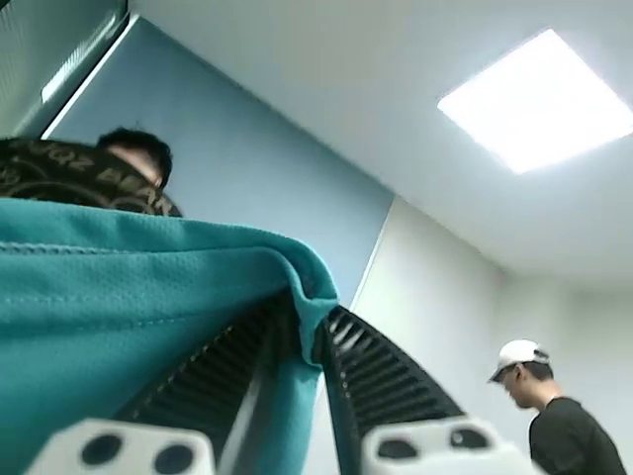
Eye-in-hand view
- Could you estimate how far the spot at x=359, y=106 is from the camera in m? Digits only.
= 1.98
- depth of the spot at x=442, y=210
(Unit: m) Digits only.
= 2.44
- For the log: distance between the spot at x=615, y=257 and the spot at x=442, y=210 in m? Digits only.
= 0.86
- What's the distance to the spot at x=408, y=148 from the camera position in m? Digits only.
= 2.10
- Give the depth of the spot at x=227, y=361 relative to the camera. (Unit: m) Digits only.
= 0.10
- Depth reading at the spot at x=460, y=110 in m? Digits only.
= 1.71
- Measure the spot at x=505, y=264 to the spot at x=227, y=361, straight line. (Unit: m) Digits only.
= 2.83
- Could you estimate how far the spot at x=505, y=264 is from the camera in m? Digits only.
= 2.67
